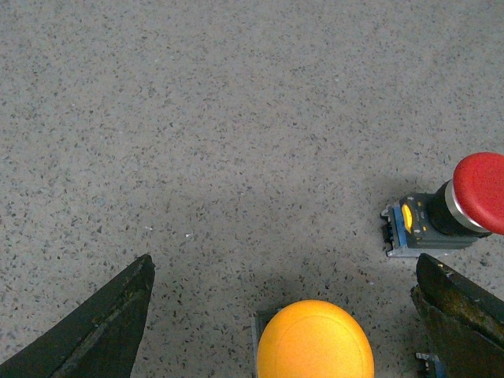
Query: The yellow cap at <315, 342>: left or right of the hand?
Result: right
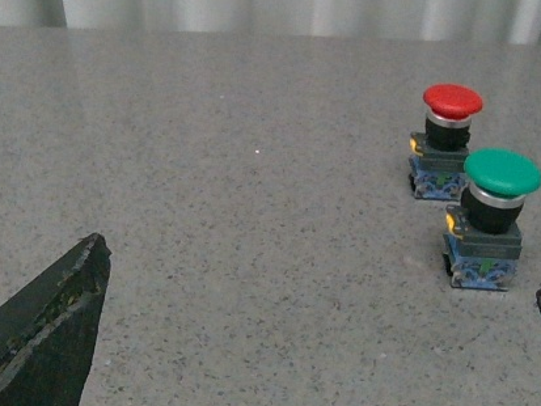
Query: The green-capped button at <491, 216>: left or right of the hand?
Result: right
